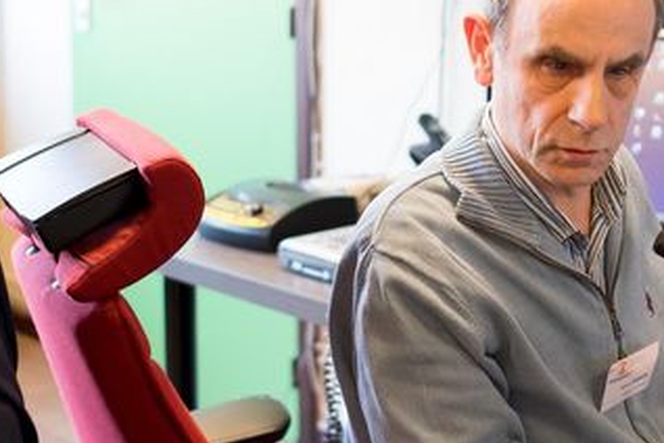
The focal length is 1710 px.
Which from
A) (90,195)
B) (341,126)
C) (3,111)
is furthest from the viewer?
(3,111)

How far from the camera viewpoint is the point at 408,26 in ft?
11.3

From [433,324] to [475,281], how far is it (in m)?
0.06

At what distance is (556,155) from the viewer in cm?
159

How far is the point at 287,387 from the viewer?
12.7ft

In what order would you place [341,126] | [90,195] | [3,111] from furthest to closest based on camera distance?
[3,111], [341,126], [90,195]

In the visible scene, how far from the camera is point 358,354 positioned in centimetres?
153

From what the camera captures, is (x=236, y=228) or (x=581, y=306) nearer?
(x=581, y=306)

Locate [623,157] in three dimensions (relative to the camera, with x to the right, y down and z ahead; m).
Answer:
(0.31, -0.07, 1.81)

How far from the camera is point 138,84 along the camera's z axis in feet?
13.9

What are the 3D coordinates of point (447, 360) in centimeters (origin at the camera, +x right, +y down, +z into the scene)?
(10, 12, 149)

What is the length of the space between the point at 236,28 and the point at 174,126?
375 mm

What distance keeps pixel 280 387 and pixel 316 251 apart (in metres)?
1.34

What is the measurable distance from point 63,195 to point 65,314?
0.45 ft

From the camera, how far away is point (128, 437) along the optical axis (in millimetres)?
1484

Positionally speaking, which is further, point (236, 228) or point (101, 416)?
point (236, 228)

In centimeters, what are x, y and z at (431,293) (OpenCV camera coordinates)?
(9, 6, 150)

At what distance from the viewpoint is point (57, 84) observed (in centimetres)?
458

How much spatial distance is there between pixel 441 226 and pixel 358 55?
79.9 inches

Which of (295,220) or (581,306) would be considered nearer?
(581,306)

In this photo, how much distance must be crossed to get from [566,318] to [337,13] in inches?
82.6

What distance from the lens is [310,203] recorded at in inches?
110

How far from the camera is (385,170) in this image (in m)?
3.56
